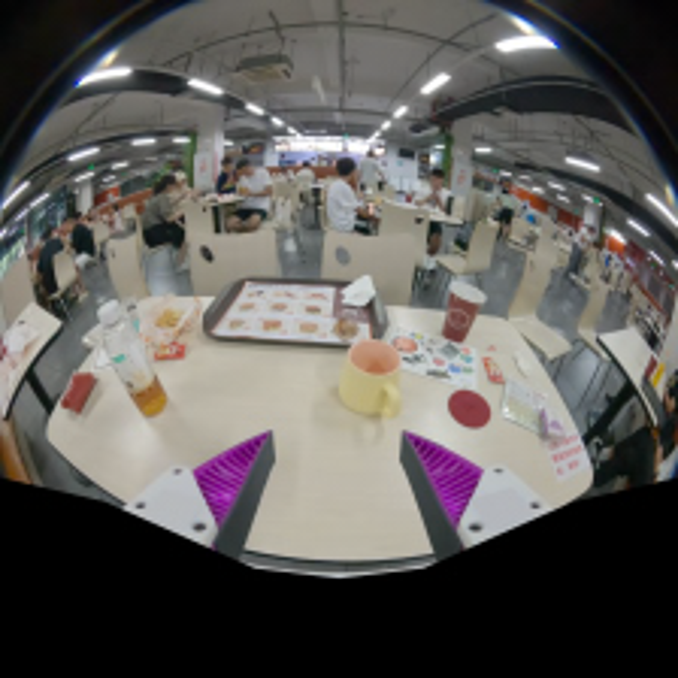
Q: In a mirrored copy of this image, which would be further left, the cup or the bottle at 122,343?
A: the cup
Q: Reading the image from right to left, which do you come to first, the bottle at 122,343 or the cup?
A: the cup
